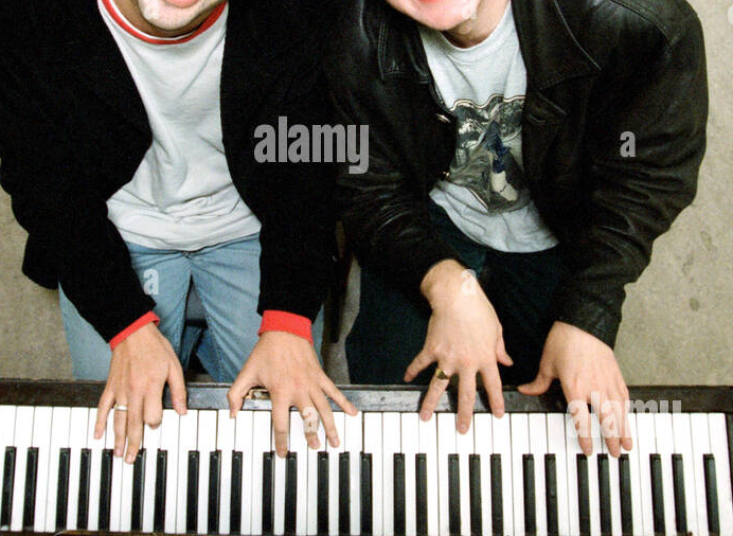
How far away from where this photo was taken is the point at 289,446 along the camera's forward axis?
1.33 m

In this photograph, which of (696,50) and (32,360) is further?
(32,360)

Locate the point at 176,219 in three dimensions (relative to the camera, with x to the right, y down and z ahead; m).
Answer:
(-0.43, -0.11, 1.76)

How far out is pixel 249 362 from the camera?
4.66 feet

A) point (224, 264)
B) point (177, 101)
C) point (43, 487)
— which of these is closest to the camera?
point (43, 487)

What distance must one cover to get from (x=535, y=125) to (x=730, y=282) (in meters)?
1.14

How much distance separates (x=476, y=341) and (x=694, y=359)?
1165mm

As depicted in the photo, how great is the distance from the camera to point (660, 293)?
231 centimetres

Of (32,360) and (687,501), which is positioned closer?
(687,501)

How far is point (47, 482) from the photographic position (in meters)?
1.29

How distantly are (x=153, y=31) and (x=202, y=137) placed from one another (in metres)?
0.27

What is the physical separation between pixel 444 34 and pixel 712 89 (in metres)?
1.23

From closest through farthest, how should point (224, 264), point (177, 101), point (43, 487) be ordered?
point (43, 487), point (177, 101), point (224, 264)

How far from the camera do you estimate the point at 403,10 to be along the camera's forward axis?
1292 millimetres

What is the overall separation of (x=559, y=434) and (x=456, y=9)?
719mm

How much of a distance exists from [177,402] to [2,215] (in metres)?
1.19

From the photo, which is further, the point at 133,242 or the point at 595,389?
the point at 133,242

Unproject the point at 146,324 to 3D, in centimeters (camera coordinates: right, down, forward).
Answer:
(-43, 11, 152)

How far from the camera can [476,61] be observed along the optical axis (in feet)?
4.72

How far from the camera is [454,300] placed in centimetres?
147

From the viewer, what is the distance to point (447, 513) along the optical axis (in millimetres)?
1334

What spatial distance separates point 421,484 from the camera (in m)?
1.34

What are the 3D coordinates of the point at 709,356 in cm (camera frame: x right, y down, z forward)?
(95, 24, 231)
